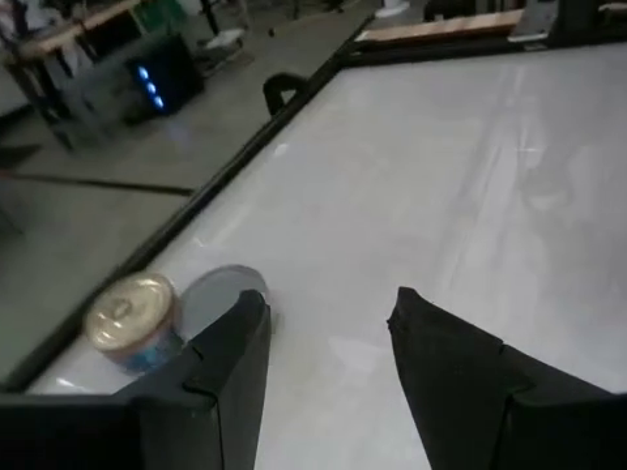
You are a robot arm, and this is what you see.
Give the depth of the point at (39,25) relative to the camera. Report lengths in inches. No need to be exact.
Roughly 122 in
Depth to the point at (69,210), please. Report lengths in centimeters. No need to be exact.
Roughly 270 cm
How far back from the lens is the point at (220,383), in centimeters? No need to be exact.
Roughly 6 cm
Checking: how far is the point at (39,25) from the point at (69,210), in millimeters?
Roughly 1583 mm
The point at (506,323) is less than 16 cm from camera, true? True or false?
False
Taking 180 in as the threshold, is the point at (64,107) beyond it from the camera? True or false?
False
